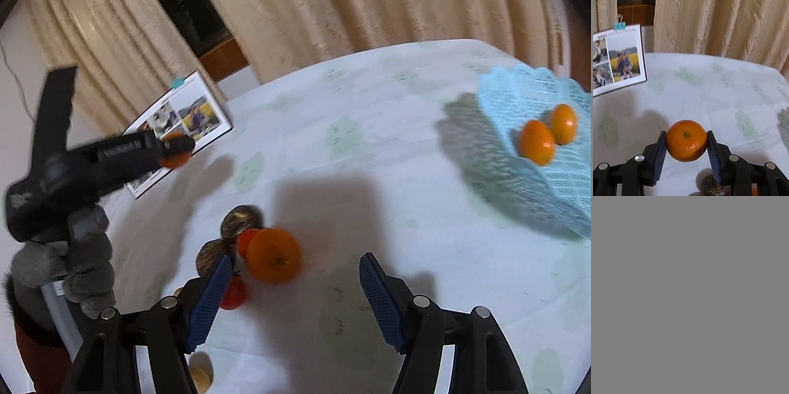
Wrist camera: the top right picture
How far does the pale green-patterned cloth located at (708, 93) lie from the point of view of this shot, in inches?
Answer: 11.7 inches
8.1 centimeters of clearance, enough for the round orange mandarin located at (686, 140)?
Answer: yes
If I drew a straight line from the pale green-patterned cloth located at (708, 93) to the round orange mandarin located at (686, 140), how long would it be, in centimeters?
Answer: 21.1 centimeters
